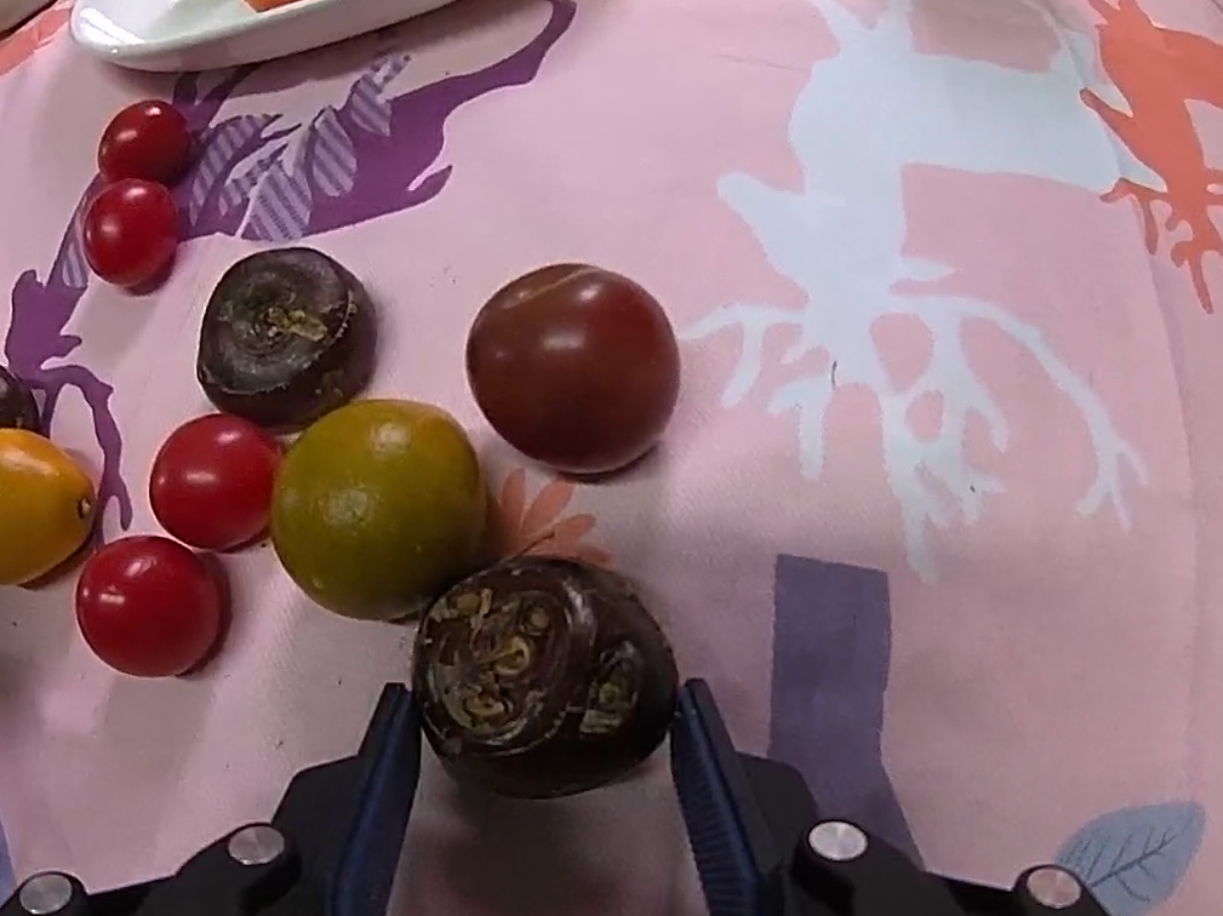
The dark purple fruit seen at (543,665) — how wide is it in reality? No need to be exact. The true width of the dark purple fruit seen at (543,665) is 4cm.
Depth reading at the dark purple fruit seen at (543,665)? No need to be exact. Looking through the camera, the dark purple fruit seen at (543,665) is about 11cm away.
